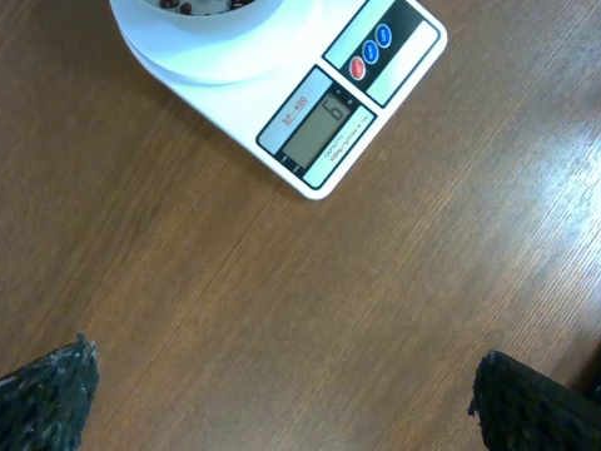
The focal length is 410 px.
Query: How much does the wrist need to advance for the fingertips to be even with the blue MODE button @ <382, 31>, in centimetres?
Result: 23.9 cm or so.
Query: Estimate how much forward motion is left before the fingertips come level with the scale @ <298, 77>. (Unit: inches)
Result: Something like 8.8 in.
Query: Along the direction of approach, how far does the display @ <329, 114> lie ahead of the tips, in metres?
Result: 0.214 m more.
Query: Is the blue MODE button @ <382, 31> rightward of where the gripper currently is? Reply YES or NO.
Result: YES
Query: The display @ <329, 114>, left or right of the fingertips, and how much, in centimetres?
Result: It's 2.6 cm to the right.
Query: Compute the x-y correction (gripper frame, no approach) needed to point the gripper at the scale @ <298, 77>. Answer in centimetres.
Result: It's 0.5 cm to the right and 4.2 cm up.
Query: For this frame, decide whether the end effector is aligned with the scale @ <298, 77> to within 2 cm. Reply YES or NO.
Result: NO
